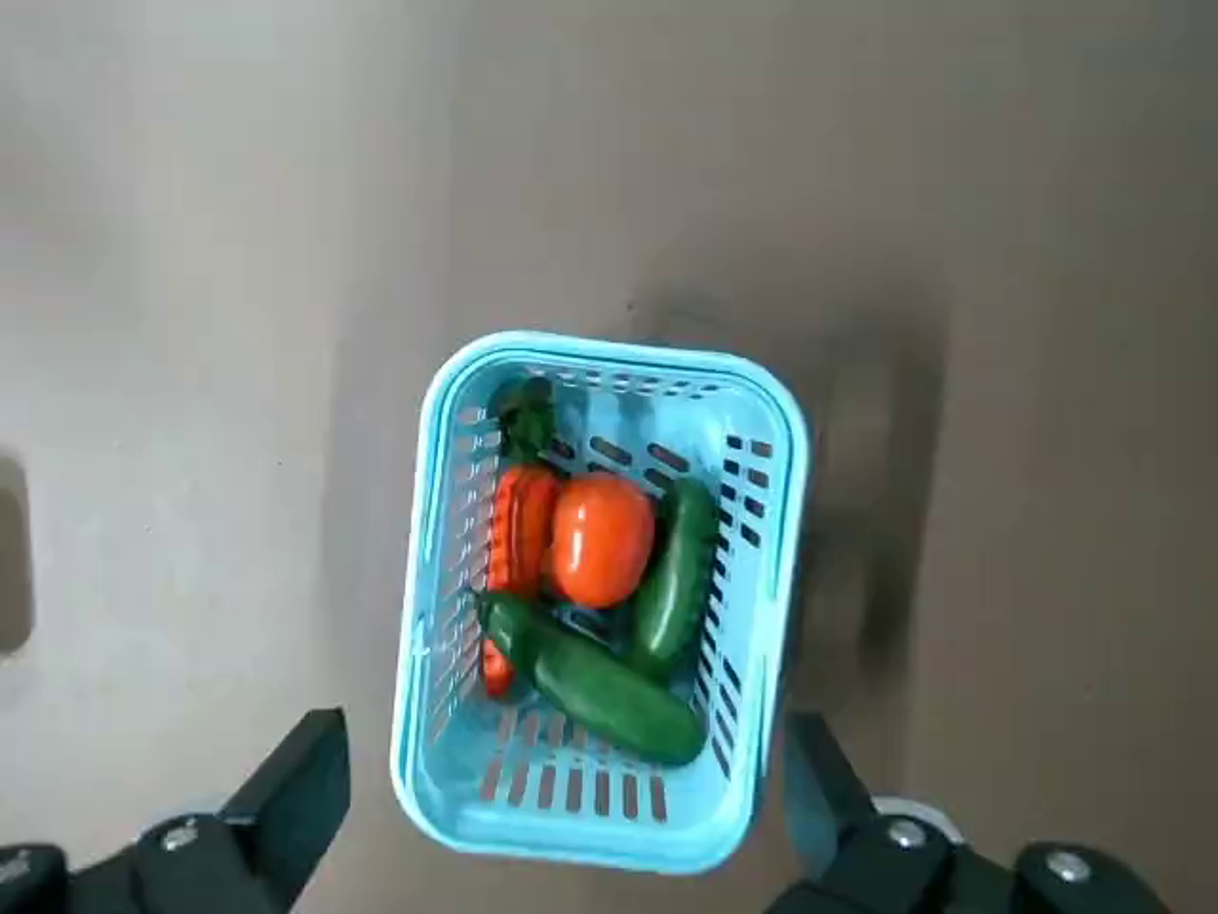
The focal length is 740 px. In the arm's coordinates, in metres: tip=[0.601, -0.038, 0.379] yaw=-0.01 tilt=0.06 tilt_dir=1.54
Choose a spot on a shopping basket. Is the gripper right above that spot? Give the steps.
Shopping basket: pixel (762, 570)
Spot straight below the gripper: (599, 520)
Offset right in the picture ≈ 0.089 m
Offset up in the picture ≈ -0.019 m
Picture right, in the arm's axes = (cos(yaw), sin(yaw)) = (cos(-0.01), sin(-0.01)) = (1.000, -0.010)
Picture up, in the arm's axes = (-sin(yaw), cos(yaw)) = (0.010, 1.000)
Move = offset right * picture right + offset up * picture up = 0.089 * (1.000, -0.010) + (-0.019) * (0.010, 1.000) = (0.089, -0.020) m
New position = tip + move = (0.601, -0.038) + (0.089, -0.020) = (0.690, -0.058) m
Length of the move = sqrt(0.089^2 + (-0.020)^2) = 0.091 m
Lined up (within 0.02 m)? 0.091 >= 0.02, so no
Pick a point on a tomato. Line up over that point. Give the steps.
Tomato: pixel (604, 537)
Spot straight below the gripper: (599, 520)
Offset right in the picture ≈ 0.003 m
Offset up in the picture ≈ -0.010 m
Picture right, in the arm's axes = (cos(yaw), sin(yaw)) = (cos(-0.01), sin(-0.01)) = (1.000, -0.010)
Picture up, in the arm's axes = (-sin(yaw), cos(yaw)) = (0.010, 1.000)
Move = offset right * picture right + offset up * picture up = 0.003 * (1.000, -0.010) + (-0.010) * (0.010, 1.000) = (0.003, -0.010) m
New position = tip + move = (0.601, -0.038) + (0.003, -0.010) = (0.604, -0.048) m
Length of the move = sqrt(0.003^2 + (-0.010)^2) = 0.010 m
Already lined up (within 0.02 m)? 0.010 < 0.02, so yes
